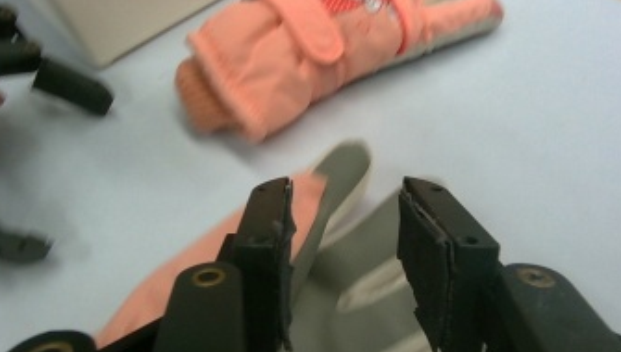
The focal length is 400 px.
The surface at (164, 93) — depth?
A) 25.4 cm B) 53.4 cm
A
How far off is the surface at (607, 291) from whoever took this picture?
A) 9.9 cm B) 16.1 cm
B
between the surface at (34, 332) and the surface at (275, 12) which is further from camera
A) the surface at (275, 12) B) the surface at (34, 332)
A
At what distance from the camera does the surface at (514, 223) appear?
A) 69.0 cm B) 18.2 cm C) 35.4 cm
B
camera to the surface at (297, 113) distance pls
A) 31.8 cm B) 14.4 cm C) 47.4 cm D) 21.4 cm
D
